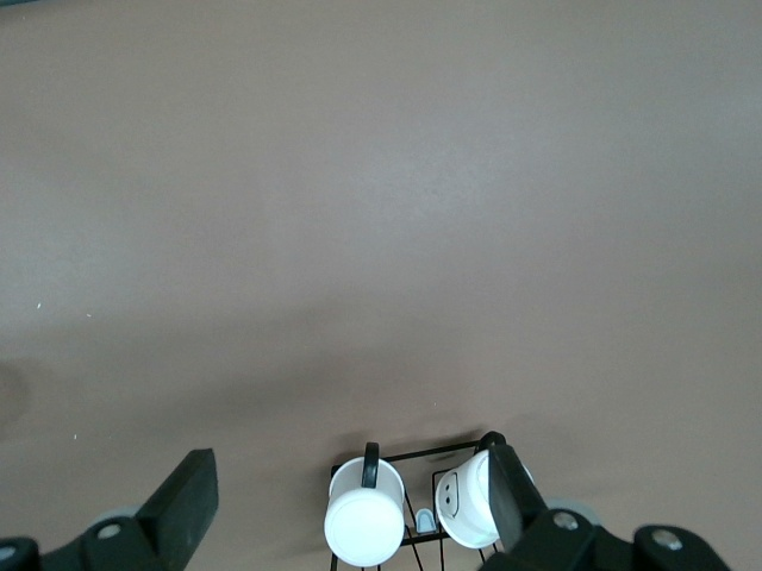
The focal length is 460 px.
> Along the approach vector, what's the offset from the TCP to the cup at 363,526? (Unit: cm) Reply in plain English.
The forward distance from the fingertips along the gripper's pointing direction to the cup at 363,526 is 29.8 cm.
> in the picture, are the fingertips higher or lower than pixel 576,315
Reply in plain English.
The fingertips are lower in the picture.
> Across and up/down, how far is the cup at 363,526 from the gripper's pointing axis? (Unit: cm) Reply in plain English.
The in-plane displacement from the gripper axis to the cup at 363,526 amounts to 0.8 cm to the left and 23.0 cm down.
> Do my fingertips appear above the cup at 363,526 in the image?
Yes.
